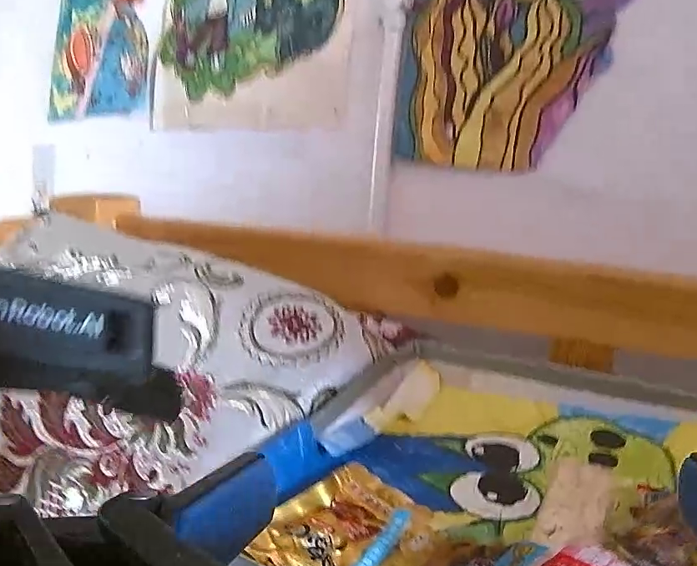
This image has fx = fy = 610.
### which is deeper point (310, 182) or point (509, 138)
point (310, 182)

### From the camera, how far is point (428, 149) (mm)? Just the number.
537

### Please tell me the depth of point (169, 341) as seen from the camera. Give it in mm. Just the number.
407

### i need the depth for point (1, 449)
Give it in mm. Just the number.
328

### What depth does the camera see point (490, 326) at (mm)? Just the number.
462

